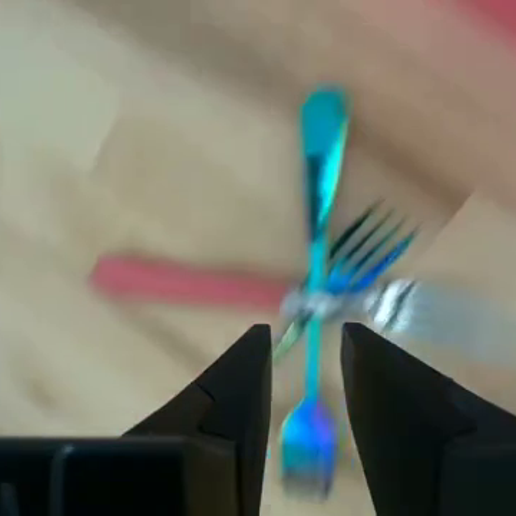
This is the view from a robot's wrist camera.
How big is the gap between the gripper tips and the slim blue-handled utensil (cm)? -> ~13.5 centimetres
